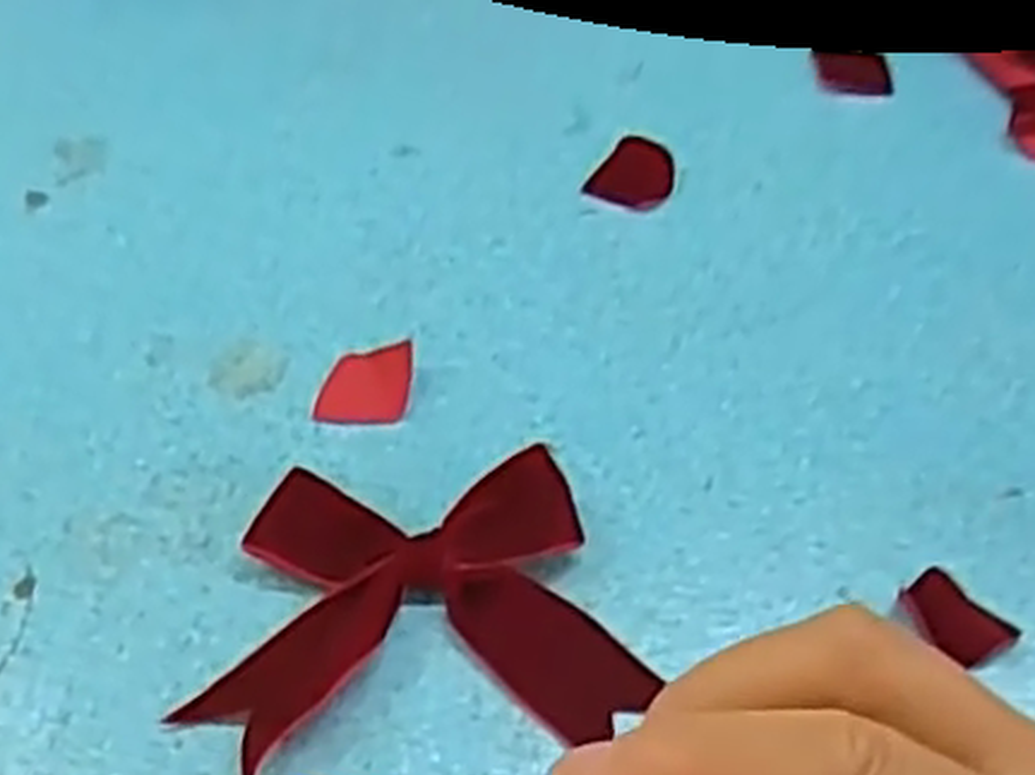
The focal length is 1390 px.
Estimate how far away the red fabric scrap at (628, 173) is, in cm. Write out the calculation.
Edges: (594, 170), (670, 196)
True span ≈ 3.4 cm
Apparent span = sqrt((670 - 594)^2 + (196 - 170)^2) = 80 px
Depth = focal length * true span / apparent span = 1390 * 3.4 / 80 = 59.1 cm
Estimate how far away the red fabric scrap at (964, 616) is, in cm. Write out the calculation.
Edges: (910, 584), (998, 655)
True span ≈ 3.7 cm
Apparent span = sqrt((998 - 910)^2 + (655 - 584)^2) = 113 px
Depth = focal length * true span / apparent span = 1390 * 3.7 / 113 = 45.5 cm
